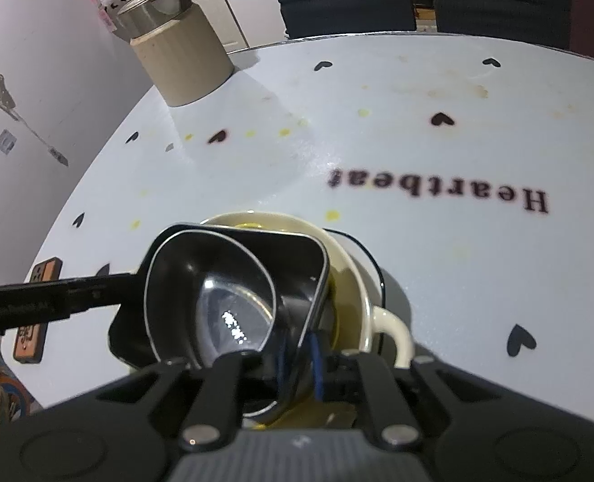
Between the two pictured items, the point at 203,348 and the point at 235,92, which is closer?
the point at 203,348

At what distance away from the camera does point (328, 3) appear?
729 mm

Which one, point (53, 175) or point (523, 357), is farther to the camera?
point (53, 175)

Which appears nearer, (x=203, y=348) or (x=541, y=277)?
(x=203, y=348)

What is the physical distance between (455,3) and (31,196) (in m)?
1.25

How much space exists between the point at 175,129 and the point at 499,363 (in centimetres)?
52.8

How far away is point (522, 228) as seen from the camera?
9.67 inches

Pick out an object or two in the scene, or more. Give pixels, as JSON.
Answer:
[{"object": "dish", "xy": [348, 266]}]

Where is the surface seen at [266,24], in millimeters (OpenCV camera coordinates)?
(-204, -1443, 1890)

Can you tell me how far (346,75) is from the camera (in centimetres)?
43.4

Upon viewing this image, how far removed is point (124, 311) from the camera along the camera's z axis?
0.20 m

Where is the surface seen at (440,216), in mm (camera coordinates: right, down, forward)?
(126, -23, 277)

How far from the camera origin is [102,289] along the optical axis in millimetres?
194

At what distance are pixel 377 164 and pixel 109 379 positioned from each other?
1.170ft

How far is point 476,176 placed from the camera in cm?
28.7

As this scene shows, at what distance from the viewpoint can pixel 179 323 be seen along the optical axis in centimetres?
19.8

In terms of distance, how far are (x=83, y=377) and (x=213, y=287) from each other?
0.25 metres

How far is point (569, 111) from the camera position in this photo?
293 millimetres
